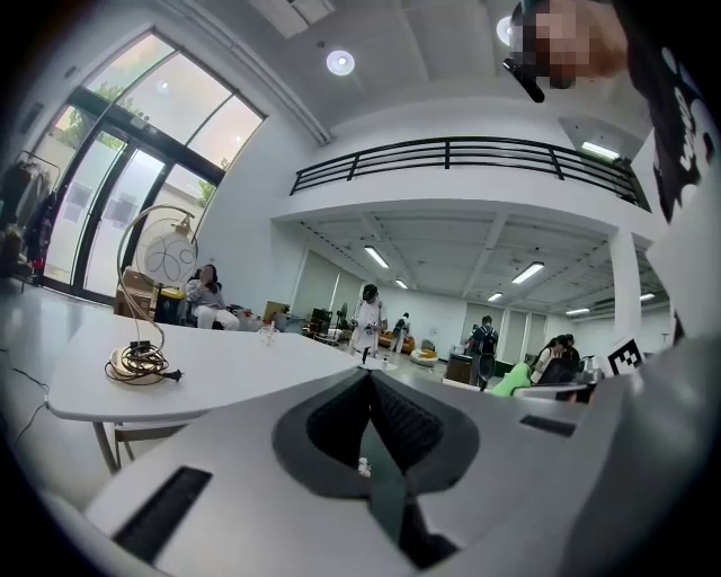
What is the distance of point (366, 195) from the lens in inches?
83.79

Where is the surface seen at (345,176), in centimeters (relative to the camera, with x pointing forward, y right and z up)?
(263.9, -31.8, 194.3)

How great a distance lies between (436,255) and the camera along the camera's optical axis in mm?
3683

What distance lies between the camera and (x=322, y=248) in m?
4.62

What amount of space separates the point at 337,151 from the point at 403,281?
13.973ft

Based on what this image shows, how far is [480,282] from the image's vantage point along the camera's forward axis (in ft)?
14.72

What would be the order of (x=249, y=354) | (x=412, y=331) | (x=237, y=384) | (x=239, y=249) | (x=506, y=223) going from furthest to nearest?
(x=412, y=331)
(x=239, y=249)
(x=506, y=223)
(x=249, y=354)
(x=237, y=384)

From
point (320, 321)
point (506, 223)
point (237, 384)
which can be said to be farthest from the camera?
point (320, 321)

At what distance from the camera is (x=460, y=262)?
3656 mm

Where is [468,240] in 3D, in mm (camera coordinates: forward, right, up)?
(2714, 1864, 852)

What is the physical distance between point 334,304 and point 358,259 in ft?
5.58

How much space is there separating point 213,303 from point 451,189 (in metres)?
3.13

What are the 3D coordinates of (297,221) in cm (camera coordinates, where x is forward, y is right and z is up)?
(372.0, -154.5, 157.6)

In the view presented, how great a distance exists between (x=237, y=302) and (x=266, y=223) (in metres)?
1.69

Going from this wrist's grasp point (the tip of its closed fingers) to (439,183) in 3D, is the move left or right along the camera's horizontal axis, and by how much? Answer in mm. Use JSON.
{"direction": "right", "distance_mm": 877}

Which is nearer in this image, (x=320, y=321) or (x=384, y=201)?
(x=384, y=201)

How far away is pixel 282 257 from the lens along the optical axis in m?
3.60

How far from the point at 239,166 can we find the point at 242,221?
1.06 meters

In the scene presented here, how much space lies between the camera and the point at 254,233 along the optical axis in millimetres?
2928

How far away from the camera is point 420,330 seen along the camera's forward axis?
18.280 feet

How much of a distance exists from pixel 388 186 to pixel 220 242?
2.90 meters

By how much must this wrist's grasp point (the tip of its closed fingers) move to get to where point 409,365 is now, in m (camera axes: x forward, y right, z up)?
(4.677, 1.372, -2.285)

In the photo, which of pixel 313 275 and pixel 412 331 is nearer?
pixel 313 275

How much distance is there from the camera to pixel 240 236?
2.71m

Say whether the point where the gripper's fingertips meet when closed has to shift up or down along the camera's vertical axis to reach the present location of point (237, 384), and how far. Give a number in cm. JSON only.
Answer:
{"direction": "down", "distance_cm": 23.1}

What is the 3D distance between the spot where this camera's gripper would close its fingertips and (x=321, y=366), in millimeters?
744

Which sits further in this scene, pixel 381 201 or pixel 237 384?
pixel 381 201
